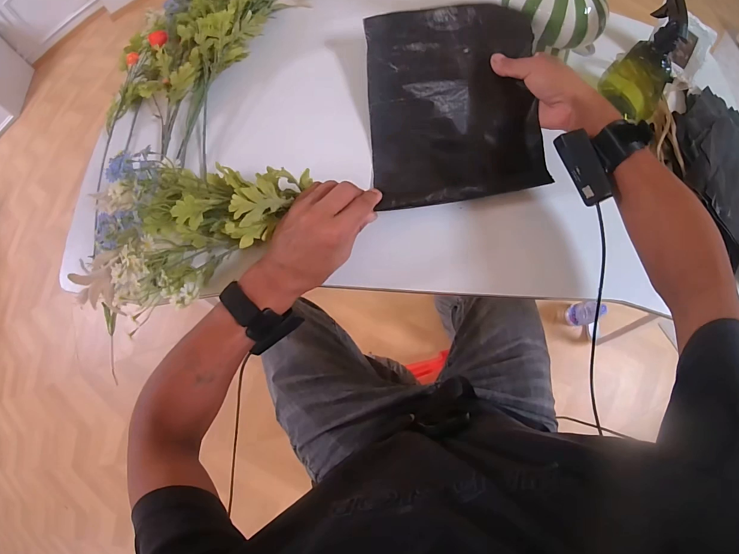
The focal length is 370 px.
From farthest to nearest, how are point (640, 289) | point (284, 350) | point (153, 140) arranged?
point (284, 350), point (153, 140), point (640, 289)

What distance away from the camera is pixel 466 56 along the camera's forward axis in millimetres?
363

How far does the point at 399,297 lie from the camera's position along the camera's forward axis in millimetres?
1123

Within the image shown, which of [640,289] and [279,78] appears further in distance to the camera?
[279,78]

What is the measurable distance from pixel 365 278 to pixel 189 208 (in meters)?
0.194

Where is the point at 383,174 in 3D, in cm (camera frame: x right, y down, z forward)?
(1.5, -11.9, 41.7)

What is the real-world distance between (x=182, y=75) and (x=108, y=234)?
10.28 inches

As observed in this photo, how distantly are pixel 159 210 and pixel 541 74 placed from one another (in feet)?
1.364

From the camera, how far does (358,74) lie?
447 mm

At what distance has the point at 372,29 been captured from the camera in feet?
1.325

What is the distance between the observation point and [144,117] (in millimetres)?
464

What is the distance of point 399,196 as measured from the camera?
1.242ft

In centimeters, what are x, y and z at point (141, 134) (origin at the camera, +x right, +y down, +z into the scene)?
(-35.5, -21.3, 45.6)

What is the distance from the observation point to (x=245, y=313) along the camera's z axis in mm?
330

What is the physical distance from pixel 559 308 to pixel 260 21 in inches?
42.53

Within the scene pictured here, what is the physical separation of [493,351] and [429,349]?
1.872ft

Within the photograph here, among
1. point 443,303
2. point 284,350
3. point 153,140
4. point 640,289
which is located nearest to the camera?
point 640,289

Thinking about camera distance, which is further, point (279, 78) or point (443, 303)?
point (443, 303)

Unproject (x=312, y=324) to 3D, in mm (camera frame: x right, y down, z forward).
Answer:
(-95, 79, 607)

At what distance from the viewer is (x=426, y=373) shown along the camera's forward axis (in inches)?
35.88

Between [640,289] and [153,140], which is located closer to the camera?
[640,289]

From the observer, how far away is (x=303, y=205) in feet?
1.124

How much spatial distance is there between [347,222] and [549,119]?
23.8 cm
